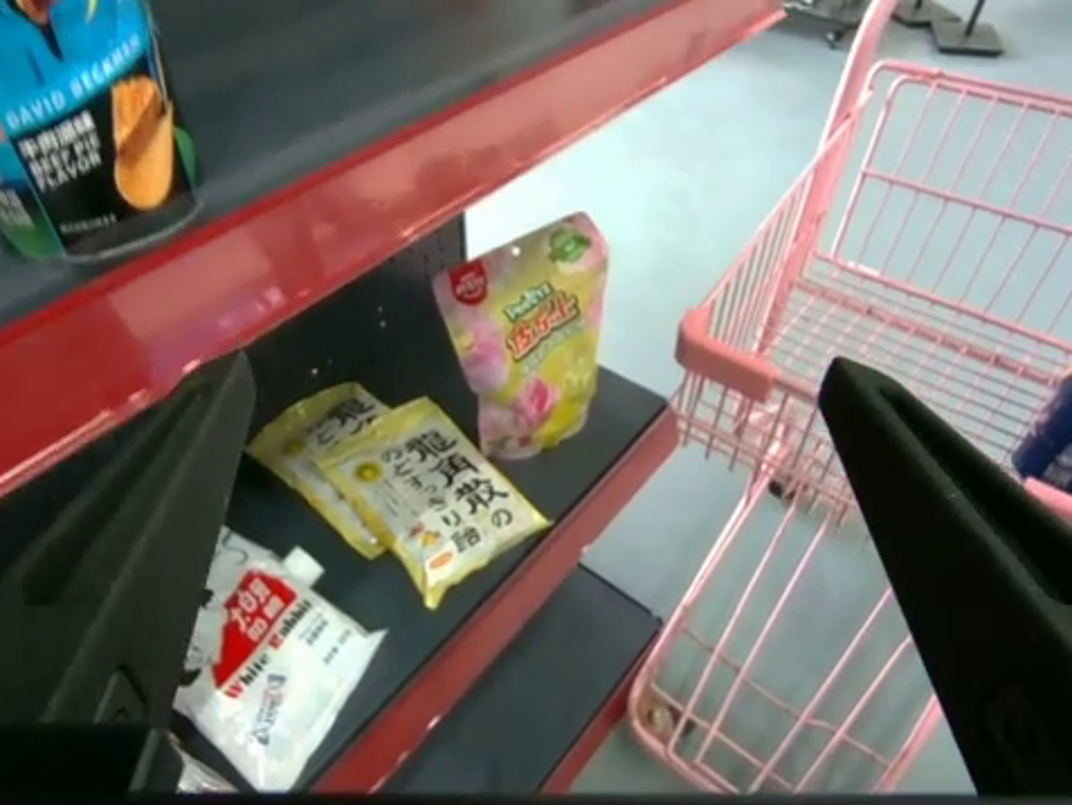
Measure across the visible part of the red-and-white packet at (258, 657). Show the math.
Real span ≈ 14.6 cm
Edge pixels: (209, 739), (316, 565)
Span in pixels = √((316 − 209)² + (739 − 565)²) = 204 px
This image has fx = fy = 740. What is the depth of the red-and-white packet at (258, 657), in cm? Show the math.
Depth = focal length × real span / span in pixels = 740 × 14.6 / 204 = 53.0 cm
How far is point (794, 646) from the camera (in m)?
1.080
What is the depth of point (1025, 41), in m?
2.789
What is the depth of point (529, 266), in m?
0.633
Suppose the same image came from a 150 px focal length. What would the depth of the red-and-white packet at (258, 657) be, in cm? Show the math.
Depth = focal length × real span / span in pixels = 150 × 14.6 / 204 = 10.7 cm
